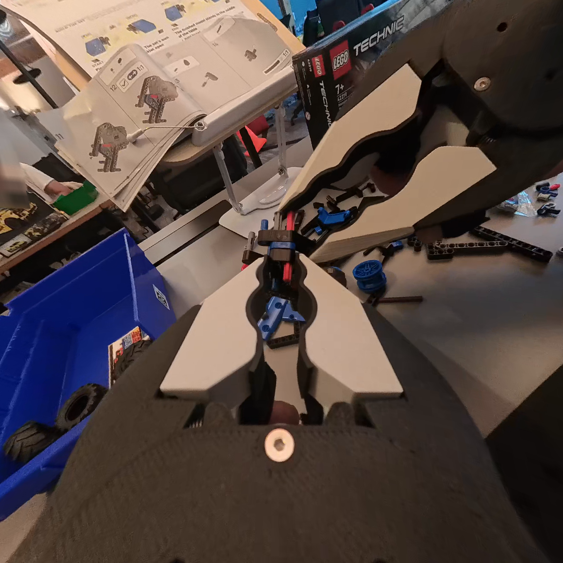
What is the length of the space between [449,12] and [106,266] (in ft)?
1.625

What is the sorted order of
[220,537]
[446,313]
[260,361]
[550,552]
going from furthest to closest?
[446,313] > [550,552] > [260,361] > [220,537]

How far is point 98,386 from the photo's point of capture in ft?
0.933

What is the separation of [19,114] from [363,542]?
7970 millimetres

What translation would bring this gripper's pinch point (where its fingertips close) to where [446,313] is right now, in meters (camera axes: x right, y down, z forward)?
(0.150, 0.044, 0.062)

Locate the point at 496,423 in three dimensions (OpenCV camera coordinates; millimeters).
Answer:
(142, 93, 155)

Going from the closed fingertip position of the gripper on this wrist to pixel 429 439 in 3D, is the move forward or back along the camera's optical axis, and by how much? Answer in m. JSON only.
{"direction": "back", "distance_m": 0.098}

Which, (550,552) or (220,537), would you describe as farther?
(550,552)

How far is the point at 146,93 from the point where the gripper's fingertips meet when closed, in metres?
0.325

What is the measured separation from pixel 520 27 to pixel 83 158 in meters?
0.425

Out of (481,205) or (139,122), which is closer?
(481,205)

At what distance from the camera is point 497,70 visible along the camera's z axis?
0.102m

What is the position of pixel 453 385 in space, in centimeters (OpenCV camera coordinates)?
(12.9, 7.8, 17.7)

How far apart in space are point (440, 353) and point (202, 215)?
1.816ft

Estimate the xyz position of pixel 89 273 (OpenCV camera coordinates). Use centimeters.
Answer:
(-32.5, -1.4, 40.1)

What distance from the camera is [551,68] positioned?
0.096 metres

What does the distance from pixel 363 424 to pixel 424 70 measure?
0.157m

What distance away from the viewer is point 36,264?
62.13 inches

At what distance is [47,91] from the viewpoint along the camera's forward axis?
4.154m

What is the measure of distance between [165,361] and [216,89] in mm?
408

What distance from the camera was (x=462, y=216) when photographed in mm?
114

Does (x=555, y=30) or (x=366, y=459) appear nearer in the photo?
(x=366, y=459)

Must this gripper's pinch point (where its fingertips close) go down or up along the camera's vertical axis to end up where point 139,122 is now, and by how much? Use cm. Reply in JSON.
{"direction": "up", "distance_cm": 19.2}

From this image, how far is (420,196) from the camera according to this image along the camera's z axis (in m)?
0.118

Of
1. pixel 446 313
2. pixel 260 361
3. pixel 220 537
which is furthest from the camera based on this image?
pixel 446 313

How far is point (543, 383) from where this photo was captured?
15.4cm

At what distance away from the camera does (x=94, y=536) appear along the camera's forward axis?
0.126 ft
